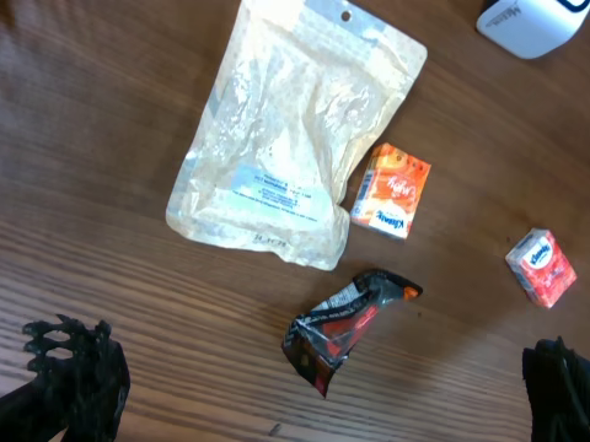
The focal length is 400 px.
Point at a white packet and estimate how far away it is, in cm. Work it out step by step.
Pixel: (317, 75)
Endpoints: (209, 98), (363, 155)
Span in pixels = √((363 - 209)² + (155 - 98)²) = 164 px
Physical span ≈ 13.4 cm
Depth = focal length · physical span / span in pixels = 400 · 13.4 / 164 = 32.7 cm
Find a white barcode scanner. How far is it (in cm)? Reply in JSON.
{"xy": [530, 25], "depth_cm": 38.7}
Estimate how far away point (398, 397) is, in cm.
40.1
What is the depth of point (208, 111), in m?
0.308
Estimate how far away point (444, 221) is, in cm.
41.1
